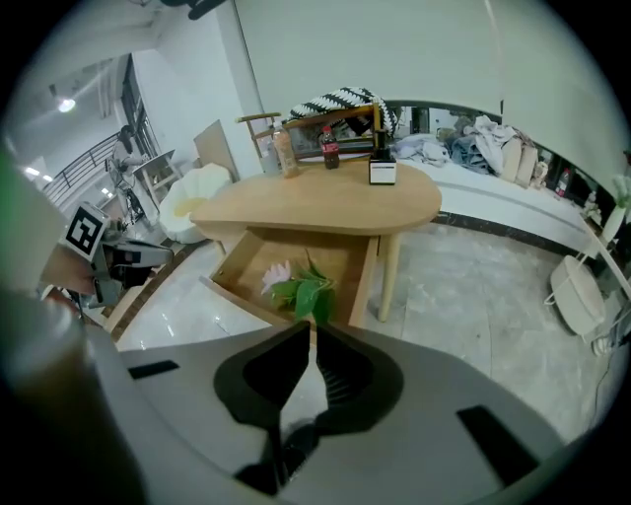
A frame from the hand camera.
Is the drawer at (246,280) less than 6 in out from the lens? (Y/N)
N
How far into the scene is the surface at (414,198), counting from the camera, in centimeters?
About 28.0 cm
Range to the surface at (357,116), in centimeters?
About 64.6 cm
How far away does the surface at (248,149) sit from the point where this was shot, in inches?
About 42.8 in
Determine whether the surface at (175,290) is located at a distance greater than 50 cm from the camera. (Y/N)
Y
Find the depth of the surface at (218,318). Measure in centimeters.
About 65.6 cm
